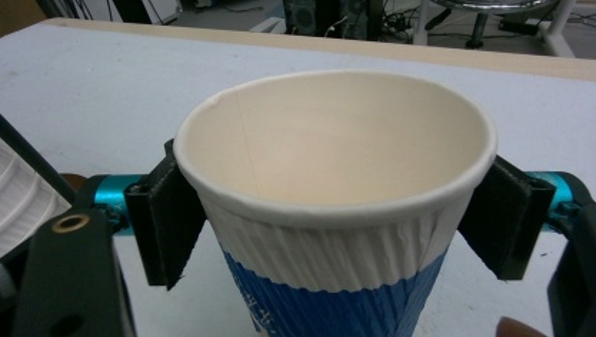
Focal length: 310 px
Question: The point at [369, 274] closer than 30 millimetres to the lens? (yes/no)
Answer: No

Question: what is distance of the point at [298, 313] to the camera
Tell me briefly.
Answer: Depth: 70 millimetres.

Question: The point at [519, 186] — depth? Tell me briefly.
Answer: Roughly 73 millimetres.

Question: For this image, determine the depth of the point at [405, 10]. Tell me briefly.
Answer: 1798 millimetres, roughly.

